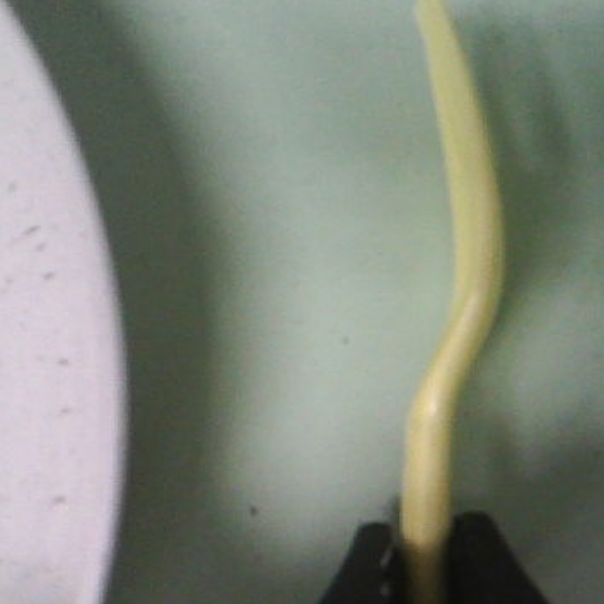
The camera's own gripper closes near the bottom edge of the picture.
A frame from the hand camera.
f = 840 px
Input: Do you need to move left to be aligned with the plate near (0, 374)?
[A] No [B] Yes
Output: [B]
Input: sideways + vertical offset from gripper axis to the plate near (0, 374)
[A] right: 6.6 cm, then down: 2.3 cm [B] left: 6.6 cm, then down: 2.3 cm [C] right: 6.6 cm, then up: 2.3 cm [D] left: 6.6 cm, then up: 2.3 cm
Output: [D]
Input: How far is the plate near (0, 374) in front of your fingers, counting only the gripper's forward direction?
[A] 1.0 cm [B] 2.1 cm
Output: [B]
